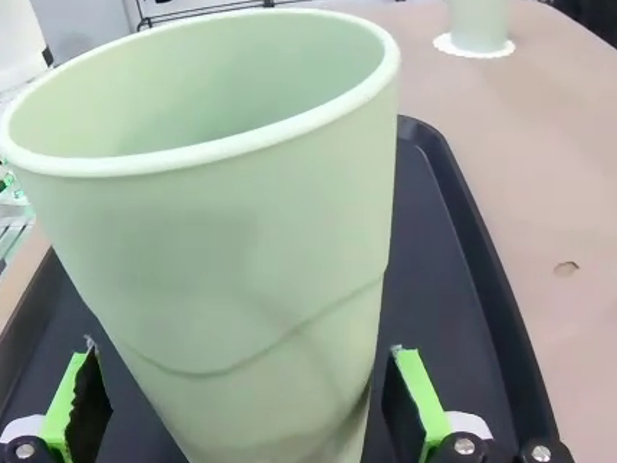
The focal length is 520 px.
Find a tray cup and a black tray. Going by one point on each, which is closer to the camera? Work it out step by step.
Tray cup: at (204, 160), depth ≈ 7.3 cm
Black tray: at (448, 302), depth ≈ 24.6 cm
Comparison: 7.3 < 24.6
Answer: tray cup
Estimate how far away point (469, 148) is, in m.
0.36
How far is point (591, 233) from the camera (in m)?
0.26
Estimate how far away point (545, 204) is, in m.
0.29
